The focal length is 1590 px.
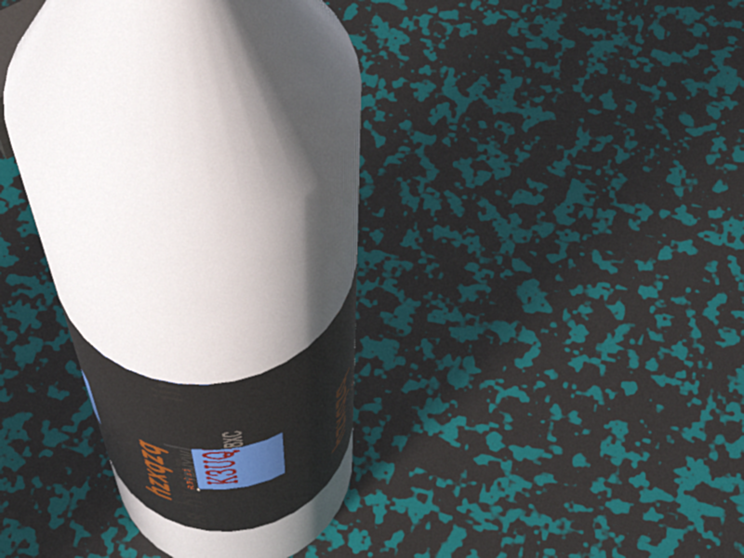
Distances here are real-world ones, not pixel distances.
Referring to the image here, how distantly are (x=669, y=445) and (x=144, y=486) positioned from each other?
203 mm

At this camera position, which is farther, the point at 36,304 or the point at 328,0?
the point at 328,0

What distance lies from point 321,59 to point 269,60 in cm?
2.1

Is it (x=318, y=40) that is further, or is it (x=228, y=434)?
(x=228, y=434)

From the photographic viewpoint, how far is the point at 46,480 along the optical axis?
59.1 cm

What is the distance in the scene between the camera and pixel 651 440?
1.981ft

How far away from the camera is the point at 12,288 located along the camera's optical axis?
630mm

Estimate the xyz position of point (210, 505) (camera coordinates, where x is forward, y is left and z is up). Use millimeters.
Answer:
(519, 53, -74)

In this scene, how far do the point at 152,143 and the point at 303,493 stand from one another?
0.675 feet

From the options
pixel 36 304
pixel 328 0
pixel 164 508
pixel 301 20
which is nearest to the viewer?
pixel 301 20

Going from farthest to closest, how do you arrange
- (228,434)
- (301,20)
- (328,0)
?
(328,0) > (228,434) > (301,20)

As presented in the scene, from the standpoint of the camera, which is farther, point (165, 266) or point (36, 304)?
point (36, 304)

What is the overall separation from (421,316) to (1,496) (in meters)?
0.174

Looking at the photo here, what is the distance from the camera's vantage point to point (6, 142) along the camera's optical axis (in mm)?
651

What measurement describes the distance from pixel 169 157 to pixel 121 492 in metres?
0.240

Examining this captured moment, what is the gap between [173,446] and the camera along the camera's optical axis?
0.481 metres

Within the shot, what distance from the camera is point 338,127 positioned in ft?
1.257

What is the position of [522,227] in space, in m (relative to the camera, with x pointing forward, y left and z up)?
(0.649, -0.061, 0.021)

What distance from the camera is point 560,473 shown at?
23.47 inches

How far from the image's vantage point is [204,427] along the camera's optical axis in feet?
1.526

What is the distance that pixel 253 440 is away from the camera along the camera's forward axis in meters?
0.479

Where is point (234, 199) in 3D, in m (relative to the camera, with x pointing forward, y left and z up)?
(0.370, 0.032, 0.018)

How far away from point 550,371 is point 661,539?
0.078m
